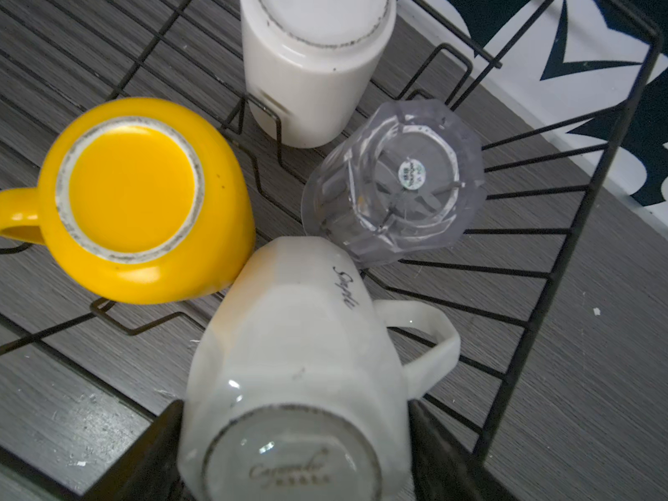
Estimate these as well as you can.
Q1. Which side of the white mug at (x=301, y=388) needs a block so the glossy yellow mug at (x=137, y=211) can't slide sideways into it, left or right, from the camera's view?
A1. Left

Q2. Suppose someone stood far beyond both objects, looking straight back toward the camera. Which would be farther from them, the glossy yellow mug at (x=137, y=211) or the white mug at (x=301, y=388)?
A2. The white mug

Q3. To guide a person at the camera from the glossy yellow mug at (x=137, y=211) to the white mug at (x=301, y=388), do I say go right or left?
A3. Right

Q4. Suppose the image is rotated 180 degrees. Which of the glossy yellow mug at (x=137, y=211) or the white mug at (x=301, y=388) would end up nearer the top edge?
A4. The white mug

